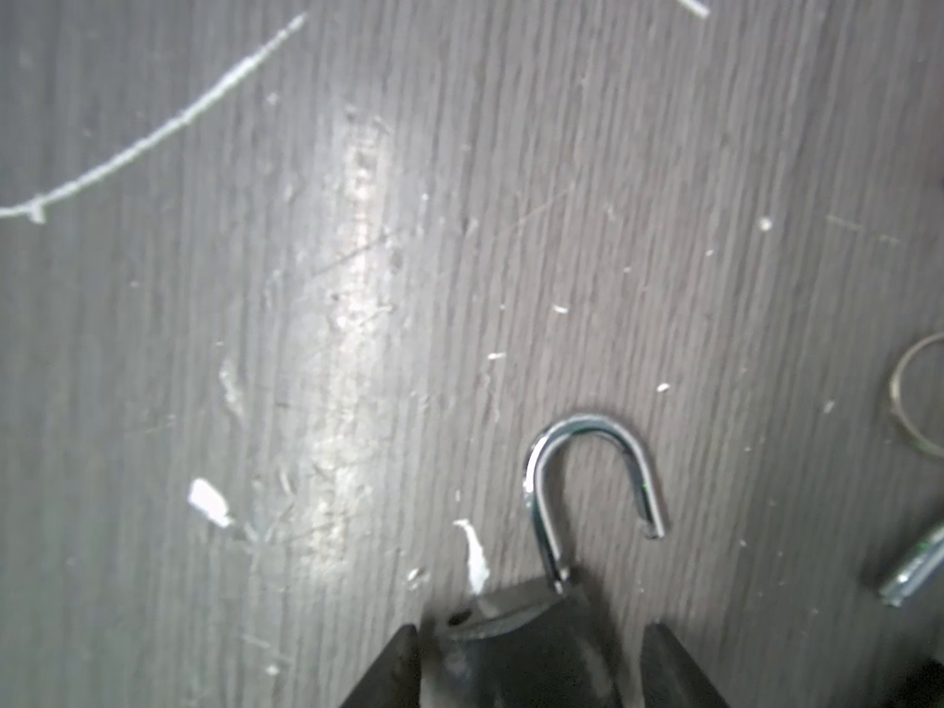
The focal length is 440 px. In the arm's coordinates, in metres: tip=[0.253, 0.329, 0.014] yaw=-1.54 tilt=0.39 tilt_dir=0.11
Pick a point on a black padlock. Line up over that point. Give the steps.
Black padlock: at (532, 664)
Spot straight below the gripper: (529, 645)
Gap right in the image ≈ 0.001 m
Gap up in the image ≈ 0.002 m
Image right, in the arm's axes = (cos(yaw), sin(yaw)) = (cos(-1.54), sin(-1.54)) = (0.031, -1.000)
Image up, in the arm's axes = (-sin(yaw), cos(yaw)) = (1.000, 0.031)
Move = gap right * image right + gap up * image up = 0.001 * (0.031, -1.000) + 0.002 * (1.000, 0.031) = (0.002, -0.001) m
New position = tip + move = (0.253, 0.329) + (0.002, -0.001) = (0.255, 0.328) m
Distance to move = sqrt(0.002^2 + (-0.001)^2) = 0.002 m
Lined up before the move (within 0.02 m)? 0.002 < 0.02, so yes
